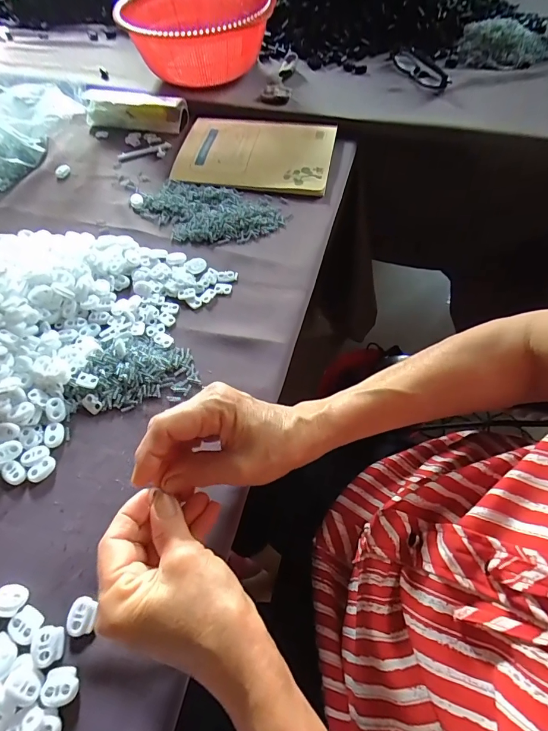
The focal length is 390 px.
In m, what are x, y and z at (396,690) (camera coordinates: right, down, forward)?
(0.075, 0.199, 0.239)

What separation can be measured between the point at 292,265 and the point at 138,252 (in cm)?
17.6

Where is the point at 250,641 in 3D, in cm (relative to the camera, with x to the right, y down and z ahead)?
(-1.2, 13.8, 19.5)

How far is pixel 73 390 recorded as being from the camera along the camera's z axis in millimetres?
354

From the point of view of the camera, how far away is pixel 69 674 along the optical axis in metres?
0.250

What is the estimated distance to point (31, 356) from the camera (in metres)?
0.361

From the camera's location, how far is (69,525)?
0.985 ft

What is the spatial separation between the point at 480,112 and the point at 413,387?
0.519 meters

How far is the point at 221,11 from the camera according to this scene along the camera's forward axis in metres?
0.719

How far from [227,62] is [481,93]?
0.385m

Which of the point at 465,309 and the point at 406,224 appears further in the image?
the point at 465,309

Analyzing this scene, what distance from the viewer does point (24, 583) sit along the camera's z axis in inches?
11.06

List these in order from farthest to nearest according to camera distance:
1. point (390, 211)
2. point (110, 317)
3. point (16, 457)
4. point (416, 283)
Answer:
point (416, 283) > point (390, 211) > point (110, 317) > point (16, 457)

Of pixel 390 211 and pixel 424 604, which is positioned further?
pixel 390 211

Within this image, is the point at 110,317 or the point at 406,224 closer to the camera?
the point at 110,317

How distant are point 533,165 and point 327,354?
558 mm

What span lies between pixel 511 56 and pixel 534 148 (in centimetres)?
25.3

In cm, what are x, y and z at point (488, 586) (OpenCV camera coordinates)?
(13.3, 13.7, 24.2)

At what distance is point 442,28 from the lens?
0.663 meters

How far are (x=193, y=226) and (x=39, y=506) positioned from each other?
13.07 inches

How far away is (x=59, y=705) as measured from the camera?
24.1cm

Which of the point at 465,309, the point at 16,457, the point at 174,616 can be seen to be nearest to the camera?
the point at 174,616

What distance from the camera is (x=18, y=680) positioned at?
0.244 meters
